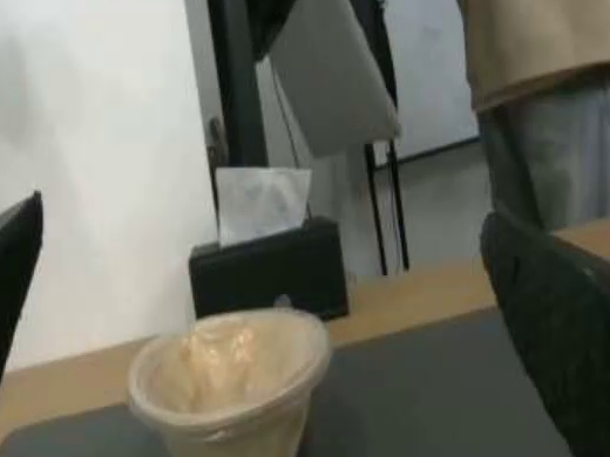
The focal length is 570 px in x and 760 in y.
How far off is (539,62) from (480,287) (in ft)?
2.26

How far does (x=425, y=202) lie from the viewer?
317.4 centimetres

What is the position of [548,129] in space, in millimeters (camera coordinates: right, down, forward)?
(532, -166, 1366)

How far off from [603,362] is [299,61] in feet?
6.86

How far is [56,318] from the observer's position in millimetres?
914

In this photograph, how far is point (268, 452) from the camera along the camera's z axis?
36.3 centimetres

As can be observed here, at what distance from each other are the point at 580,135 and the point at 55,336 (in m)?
1.14

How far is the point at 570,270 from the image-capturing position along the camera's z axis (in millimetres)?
110

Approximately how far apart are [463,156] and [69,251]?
256.8 centimetres

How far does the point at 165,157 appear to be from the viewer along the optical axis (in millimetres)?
917

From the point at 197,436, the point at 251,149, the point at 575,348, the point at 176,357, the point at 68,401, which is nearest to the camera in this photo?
the point at 575,348

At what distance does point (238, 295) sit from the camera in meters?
0.73

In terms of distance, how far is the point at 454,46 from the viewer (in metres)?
3.01

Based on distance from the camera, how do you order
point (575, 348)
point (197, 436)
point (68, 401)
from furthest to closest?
1. point (68, 401)
2. point (197, 436)
3. point (575, 348)

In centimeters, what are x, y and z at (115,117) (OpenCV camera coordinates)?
(-31.1, -13.7, 90.4)

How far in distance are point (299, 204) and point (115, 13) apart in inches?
15.80

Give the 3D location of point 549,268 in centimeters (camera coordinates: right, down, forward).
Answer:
(4.5, 0.6, 11.5)

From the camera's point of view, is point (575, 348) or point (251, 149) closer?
point (575, 348)

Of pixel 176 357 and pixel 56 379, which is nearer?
pixel 176 357

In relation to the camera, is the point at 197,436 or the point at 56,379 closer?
the point at 197,436

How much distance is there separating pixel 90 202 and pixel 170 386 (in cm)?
53.1

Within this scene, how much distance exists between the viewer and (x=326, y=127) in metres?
2.22

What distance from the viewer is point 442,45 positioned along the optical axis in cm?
299.8
